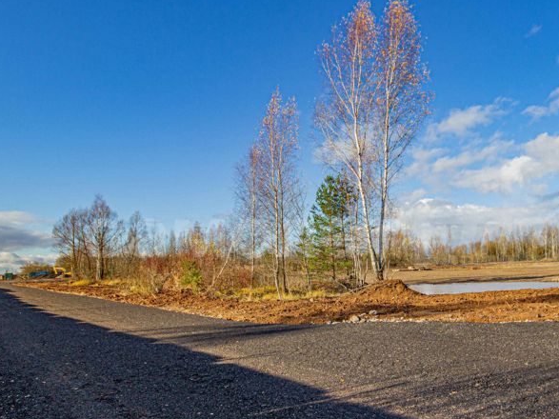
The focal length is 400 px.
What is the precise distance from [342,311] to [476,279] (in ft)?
88.3

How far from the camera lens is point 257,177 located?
802 inches

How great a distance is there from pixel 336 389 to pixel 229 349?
9.23 feet

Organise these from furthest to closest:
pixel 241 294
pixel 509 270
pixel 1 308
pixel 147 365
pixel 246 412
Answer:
1. pixel 509 270
2. pixel 241 294
3. pixel 1 308
4. pixel 147 365
5. pixel 246 412

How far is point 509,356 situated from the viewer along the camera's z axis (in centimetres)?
472

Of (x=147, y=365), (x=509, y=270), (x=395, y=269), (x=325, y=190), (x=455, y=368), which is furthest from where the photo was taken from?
(x=395, y=269)

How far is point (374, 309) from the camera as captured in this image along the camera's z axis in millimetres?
9774

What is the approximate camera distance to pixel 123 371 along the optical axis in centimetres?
540

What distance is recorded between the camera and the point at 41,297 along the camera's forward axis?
69.4 ft

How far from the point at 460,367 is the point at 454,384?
0.67 meters

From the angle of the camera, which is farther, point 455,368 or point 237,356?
point 237,356

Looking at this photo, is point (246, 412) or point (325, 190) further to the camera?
point (325, 190)

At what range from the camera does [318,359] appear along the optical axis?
540 cm

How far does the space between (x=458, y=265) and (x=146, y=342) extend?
7262 cm

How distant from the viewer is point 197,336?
787 centimetres

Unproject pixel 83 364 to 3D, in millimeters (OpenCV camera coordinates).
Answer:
(-2686, 2199, 5968)

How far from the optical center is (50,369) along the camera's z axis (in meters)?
5.71

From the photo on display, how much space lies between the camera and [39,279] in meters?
53.5

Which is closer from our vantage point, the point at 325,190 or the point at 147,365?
the point at 147,365

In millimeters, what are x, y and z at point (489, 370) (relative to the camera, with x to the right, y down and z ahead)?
(2469, 1909, 4235)

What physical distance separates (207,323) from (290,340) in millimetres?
3365

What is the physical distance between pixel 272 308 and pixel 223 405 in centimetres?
795

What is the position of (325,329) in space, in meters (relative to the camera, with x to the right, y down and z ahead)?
(0.93, 2.38, 7.69)
